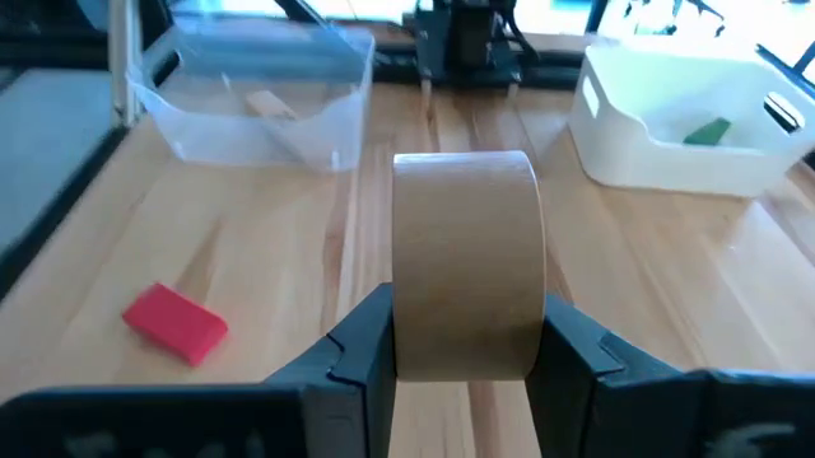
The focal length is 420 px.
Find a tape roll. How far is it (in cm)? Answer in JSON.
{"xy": [467, 224], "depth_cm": 8.3}
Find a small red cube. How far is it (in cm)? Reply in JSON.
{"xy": [166, 317], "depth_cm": 26.5}
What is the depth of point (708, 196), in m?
0.41
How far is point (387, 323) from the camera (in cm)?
8.3
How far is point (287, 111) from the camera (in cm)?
42.2
